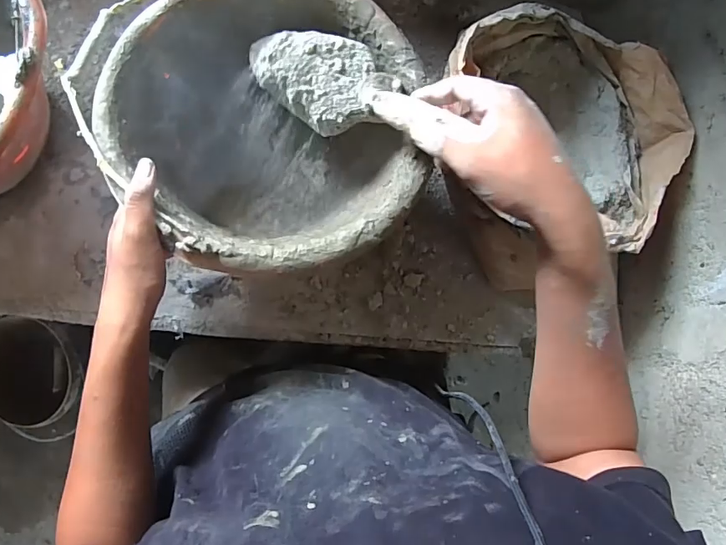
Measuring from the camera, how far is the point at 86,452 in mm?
363

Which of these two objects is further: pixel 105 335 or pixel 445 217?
pixel 445 217

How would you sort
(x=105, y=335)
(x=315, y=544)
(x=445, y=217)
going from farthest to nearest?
(x=445, y=217)
(x=105, y=335)
(x=315, y=544)

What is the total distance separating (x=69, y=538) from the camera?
13.48 inches

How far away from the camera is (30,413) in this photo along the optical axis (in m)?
1.09

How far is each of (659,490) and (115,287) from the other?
45.3cm

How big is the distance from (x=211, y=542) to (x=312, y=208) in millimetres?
396

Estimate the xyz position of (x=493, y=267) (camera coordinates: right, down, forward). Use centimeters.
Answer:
(15.6, -0.7, 60.1)

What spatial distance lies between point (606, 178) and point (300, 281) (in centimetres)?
39.0

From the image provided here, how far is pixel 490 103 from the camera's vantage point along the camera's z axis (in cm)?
33.6

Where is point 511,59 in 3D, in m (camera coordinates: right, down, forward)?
(0.181, -0.243, 0.547)

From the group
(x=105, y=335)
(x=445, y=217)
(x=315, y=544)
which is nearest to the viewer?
(x=315, y=544)

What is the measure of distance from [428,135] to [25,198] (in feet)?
1.59

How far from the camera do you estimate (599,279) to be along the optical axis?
326mm

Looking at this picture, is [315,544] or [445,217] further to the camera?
[445,217]

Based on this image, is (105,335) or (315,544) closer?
(315,544)

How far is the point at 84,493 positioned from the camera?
35.3 centimetres

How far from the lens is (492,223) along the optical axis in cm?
56.1

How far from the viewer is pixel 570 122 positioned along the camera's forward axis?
60.5 cm

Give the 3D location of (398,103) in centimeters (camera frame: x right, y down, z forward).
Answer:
(3.1, -13.2, 39.0)

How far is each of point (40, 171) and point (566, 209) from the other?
575mm

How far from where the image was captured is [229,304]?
0.57m

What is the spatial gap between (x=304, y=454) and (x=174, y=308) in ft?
0.94
